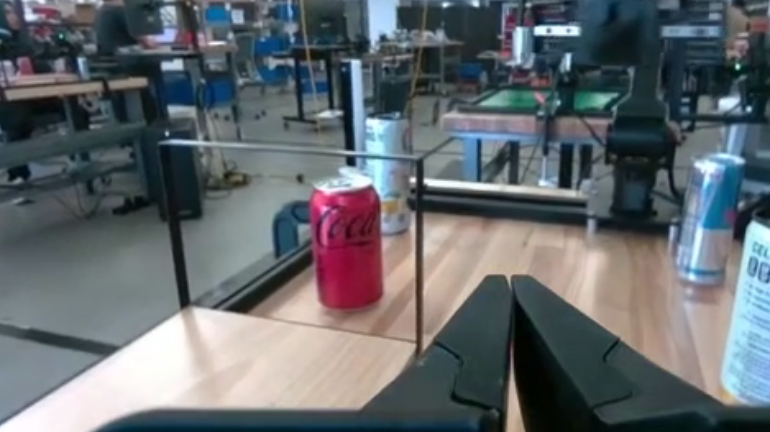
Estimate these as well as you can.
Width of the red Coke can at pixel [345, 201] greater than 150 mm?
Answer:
No
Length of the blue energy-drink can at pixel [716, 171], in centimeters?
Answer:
14.4 cm
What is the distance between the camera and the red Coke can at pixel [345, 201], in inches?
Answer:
18.9 in
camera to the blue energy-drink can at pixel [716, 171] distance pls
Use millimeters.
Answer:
541 mm
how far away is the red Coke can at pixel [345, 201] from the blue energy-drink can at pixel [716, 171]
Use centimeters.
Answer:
37.1 cm
